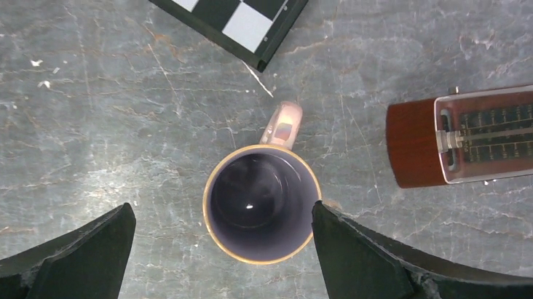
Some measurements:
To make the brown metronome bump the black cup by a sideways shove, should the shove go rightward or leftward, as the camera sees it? leftward
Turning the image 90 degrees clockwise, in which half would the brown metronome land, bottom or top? bottom
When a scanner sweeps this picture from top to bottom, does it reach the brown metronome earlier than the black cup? yes
